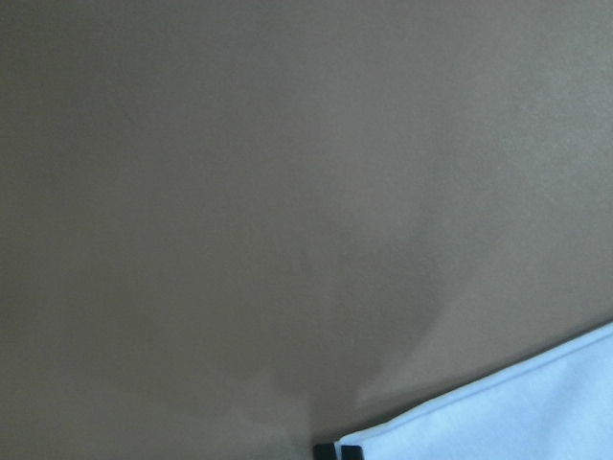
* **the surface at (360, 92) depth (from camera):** 0.16 meters
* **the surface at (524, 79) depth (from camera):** 0.17 meters
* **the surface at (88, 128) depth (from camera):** 0.16 meters
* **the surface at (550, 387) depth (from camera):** 0.18 meters
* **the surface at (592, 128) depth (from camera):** 0.17 meters
